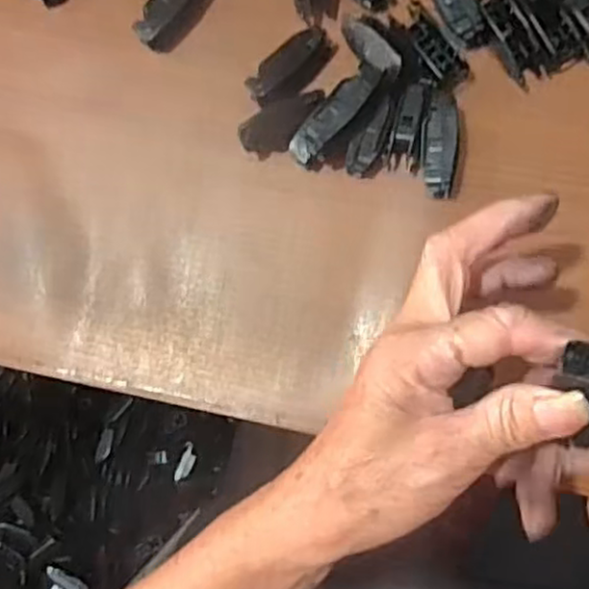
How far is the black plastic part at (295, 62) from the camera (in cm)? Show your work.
Edges: (252, 99), (326, 35)
Real size: about 5.1 cm
Size in pixels = sqrt((326 - 252)^2 + (99 - 35)^2) = 98 px
Focal length: about 700 px
Distance from the camera = focal length * real size / size in pixels = 700 * 5.1 / 98 = 36.4 cm
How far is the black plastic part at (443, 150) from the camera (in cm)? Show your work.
Edges: (443, 90), (438, 198)
Real size: about 5.5 cm
Size in pixels = sqrt((443 - 438)^2 + (198 - 90)^2) = 108 px
Distance from the camera = focal length * real size / size in pixels = 700 * 5.5 / 108 = 35.6 cm
